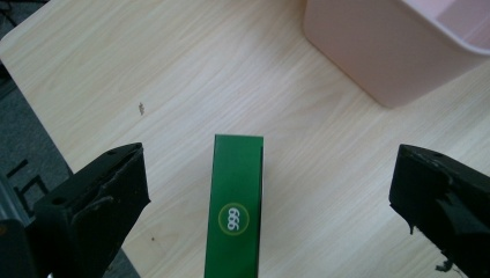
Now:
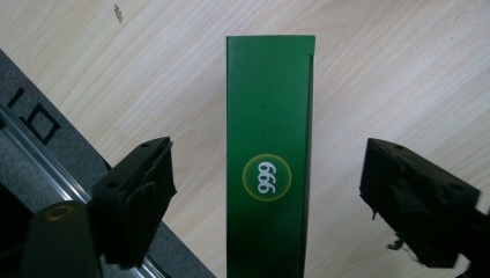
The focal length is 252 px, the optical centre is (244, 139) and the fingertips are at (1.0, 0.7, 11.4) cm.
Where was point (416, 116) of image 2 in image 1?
[366, 197]
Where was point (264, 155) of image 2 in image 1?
[232, 203]
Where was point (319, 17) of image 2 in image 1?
[287, 121]
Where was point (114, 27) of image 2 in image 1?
[137, 117]
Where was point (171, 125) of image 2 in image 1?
[169, 195]
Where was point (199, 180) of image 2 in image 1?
[187, 246]
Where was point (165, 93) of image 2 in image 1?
[168, 169]
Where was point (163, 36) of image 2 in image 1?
[172, 126]
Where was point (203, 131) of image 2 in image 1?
[195, 202]
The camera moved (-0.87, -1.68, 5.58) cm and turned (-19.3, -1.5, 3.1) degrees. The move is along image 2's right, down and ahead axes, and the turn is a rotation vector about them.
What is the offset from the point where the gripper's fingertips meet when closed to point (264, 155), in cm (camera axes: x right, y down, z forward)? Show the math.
Match in image 1: (232, 203)
Lens distortion: small
Without the rotation = (232, 203) rotated by (19.3, 1.5, -3.1) degrees = (240, 117)
Disparity in y = 117 - 155 = -38 px
Pixels from centre = 117 - 139 = -22 px
Depth = (focal length * move down - pixels from centre * move ahead) / disparity = (252 * (-1.68) - (-22) * 5.58) / (-38) = (-423.36 - (-122.76)) / (-38) = -300.6 / (-38) = 7.9 cm
Right of the camera = (x - centre x) * depth / focal length = (264 - 244) * 7.9 / 252 = 0.6 cm
Down from the camera = (y - centre y) * depth / focal length = (155 - 139) * 7.9 / 252 = 0.5 cm
Offset = (right, down, depth) - fingertips = (0.6, 0.5, 7.9) - (1.0, 0.7, 11.4) = (-0.4, -0.2, -3.5) cm
Between the fingers? maybe
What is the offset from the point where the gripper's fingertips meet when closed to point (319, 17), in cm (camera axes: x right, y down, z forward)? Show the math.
Match in image 1: (287, 121)
Lens distortion: small, but the parallax is too slight for a reliable depth
Depth ~ 20.4 cm
Right of the camera = (x - centre x) * depth / focal length = (319 - 244) * 20.4 / 252 = 6.1 cm
Down from the camera = (y - centre y) * depth / focal length = (17 - 139) * 20.4 / 252 = -9.9 cm
Offset = (right, down, depth) - fingertips = (6.1, -9.9, 20.4) - (1.0, 0.7, 11.4) = (5.1, -10.6, 9.0) cm
Between the fingers? no
